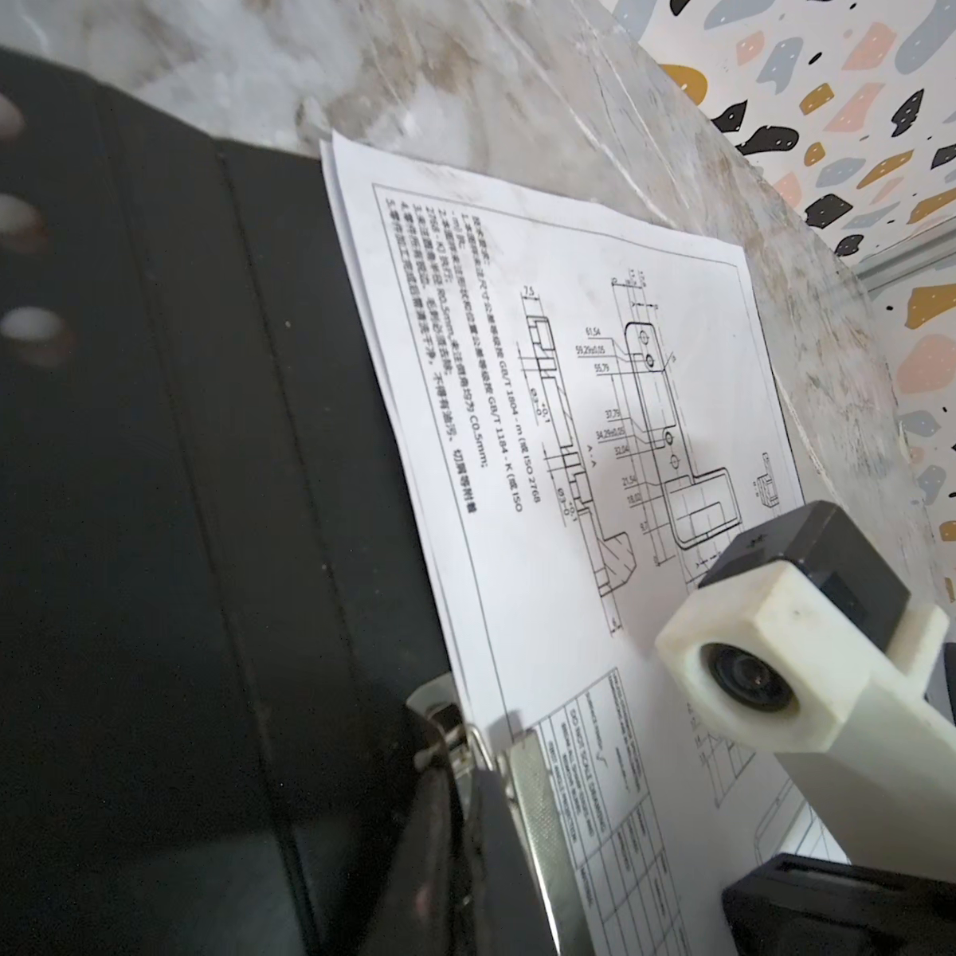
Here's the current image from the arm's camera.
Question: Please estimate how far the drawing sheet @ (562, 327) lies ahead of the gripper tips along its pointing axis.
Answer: 101 mm

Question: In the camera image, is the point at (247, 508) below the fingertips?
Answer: no

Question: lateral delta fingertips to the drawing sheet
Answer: 32 mm right

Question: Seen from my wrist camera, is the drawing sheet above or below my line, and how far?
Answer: 60 mm up

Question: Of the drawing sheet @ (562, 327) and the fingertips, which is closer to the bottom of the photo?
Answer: the fingertips

